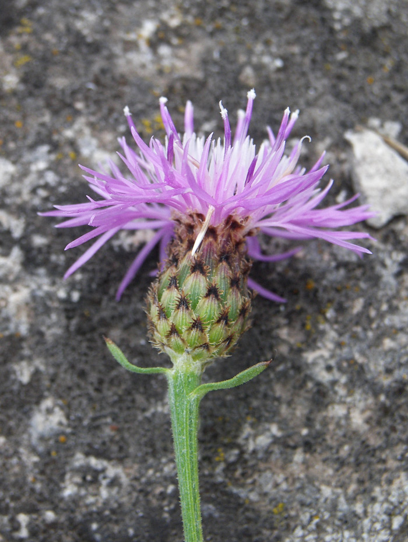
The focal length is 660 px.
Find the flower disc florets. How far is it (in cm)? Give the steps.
Location: (211, 191)
Opposite edges: (45, 214), (355, 198)
Span in pixels = √((355 − 45)² + (214 − 198)²) = 310 px
Physical span ≈ 3.0 cm
Distance from the camera = focal length × physical span / span in pixels = 660 × 3.0 / 310 = 6.4 cm
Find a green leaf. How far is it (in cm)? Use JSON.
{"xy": [231, 381], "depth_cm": 5.9}
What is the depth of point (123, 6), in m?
0.080
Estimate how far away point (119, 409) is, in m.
0.074
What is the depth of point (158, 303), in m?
0.061
